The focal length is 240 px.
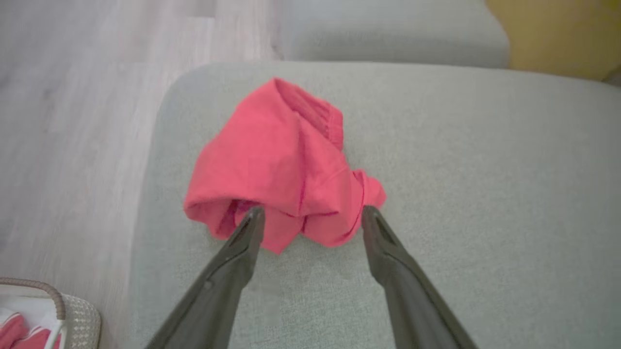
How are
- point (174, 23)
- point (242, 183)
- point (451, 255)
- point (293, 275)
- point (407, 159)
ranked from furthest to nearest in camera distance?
point (174, 23), point (407, 159), point (451, 255), point (293, 275), point (242, 183)

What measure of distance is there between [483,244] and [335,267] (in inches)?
8.55

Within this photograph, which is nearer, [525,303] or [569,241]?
[525,303]

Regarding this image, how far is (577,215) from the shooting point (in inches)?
14.91

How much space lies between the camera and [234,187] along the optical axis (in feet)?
0.650

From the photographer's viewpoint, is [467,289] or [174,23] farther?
[174,23]

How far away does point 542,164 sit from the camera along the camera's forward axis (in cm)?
39.9

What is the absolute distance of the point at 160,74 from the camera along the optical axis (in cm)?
90.2

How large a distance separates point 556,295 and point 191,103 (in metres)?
0.600

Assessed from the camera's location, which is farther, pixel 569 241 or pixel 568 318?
pixel 569 241

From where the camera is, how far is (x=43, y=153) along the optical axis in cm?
65.4

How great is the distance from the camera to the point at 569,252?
35.2 centimetres

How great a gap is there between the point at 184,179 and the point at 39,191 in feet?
2.008

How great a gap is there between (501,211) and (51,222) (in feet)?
3.102

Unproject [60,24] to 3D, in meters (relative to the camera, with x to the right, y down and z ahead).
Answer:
(-1.045, -0.630, 0.957)

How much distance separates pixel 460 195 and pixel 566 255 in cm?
18.1

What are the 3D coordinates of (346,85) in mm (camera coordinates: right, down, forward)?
(62, -152, 414)

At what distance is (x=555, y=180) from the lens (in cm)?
39.4

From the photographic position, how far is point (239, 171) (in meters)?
0.206

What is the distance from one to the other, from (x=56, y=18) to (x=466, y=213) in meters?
1.624

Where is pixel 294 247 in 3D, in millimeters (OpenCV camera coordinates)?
(-19, 86, 285)

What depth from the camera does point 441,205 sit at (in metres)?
0.351

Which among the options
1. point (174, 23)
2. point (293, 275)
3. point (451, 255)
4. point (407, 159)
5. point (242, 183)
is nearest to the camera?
point (242, 183)
